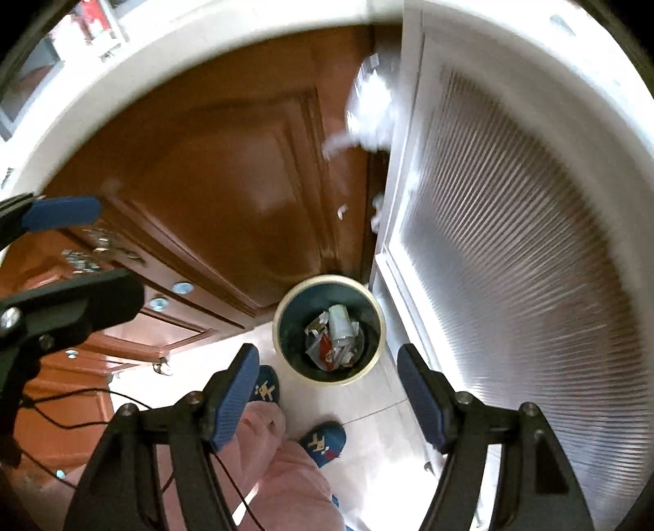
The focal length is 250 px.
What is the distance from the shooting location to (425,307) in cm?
30.2

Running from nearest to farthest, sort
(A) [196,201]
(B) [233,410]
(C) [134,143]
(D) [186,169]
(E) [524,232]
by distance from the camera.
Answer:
(B) [233,410] → (E) [524,232] → (C) [134,143] → (D) [186,169] → (A) [196,201]

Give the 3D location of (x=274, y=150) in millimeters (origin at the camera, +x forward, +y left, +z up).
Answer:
(223, 53, 130)

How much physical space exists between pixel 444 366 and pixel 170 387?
912 mm

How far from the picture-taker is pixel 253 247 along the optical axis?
1.234 feet

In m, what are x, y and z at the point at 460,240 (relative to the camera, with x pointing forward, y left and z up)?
(0.183, -0.109, 0.032)

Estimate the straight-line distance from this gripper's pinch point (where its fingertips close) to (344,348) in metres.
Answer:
0.564

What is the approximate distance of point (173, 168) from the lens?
18.7cm

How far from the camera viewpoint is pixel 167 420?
0.203ft

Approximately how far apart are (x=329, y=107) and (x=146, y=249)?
0.913ft

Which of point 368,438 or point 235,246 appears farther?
point 368,438

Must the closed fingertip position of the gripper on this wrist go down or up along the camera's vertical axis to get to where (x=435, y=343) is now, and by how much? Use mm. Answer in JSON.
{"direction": "down", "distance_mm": 44}

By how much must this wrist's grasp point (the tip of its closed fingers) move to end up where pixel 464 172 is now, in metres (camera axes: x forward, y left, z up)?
(0.012, -0.092, 0.110)

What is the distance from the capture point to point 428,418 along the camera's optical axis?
7.3cm

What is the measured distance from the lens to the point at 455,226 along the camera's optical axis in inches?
7.22

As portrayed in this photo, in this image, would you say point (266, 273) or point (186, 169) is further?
point (266, 273)

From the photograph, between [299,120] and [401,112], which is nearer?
[401,112]

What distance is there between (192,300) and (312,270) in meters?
0.257

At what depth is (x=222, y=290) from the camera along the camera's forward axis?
0.464 meters

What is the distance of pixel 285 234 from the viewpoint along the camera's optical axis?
1.228 ft

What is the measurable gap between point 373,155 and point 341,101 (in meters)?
0.096

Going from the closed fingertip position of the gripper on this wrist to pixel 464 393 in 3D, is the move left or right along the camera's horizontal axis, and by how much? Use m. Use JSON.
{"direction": "right", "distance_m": 0.047}

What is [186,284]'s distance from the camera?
37.2cm

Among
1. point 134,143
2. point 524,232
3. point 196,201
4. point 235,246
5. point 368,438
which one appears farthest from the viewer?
point 368,438

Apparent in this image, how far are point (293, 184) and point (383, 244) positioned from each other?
157mm

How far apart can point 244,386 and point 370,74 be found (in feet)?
0.751

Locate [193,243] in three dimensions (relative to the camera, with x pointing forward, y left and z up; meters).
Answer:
(0.306, 0.184, 0.050)
